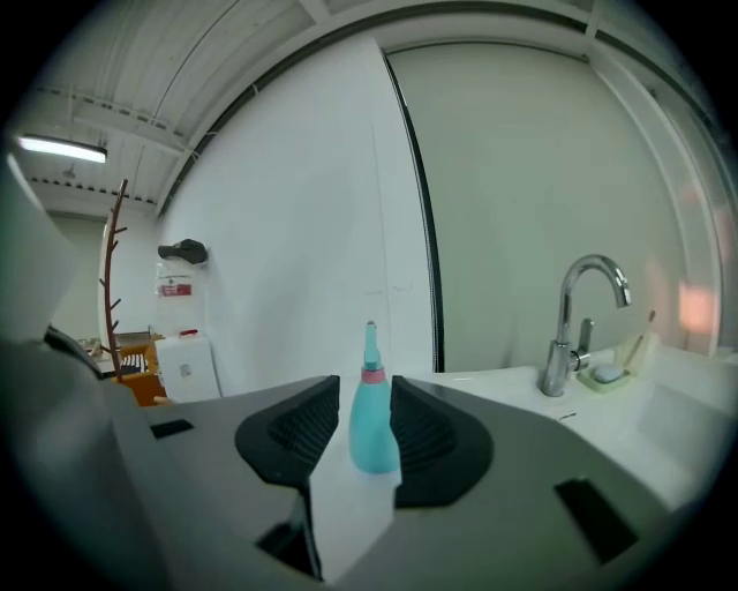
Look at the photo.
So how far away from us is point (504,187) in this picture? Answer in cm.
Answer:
42.9cm.
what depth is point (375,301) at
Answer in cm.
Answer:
41.8cm.
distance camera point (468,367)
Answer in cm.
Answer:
46.5cm.
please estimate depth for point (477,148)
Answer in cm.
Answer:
45.0cm.
